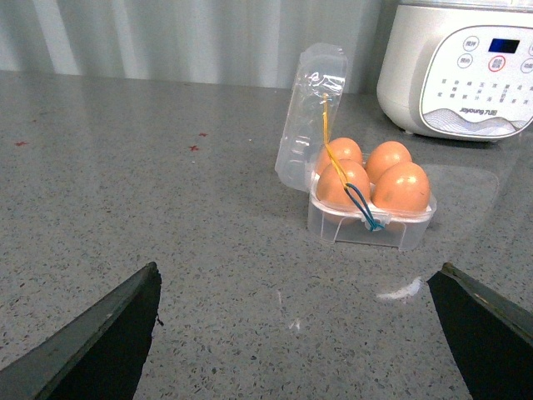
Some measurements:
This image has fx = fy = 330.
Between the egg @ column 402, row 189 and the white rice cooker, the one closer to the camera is the egg.
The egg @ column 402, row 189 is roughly 3.9 cm across.
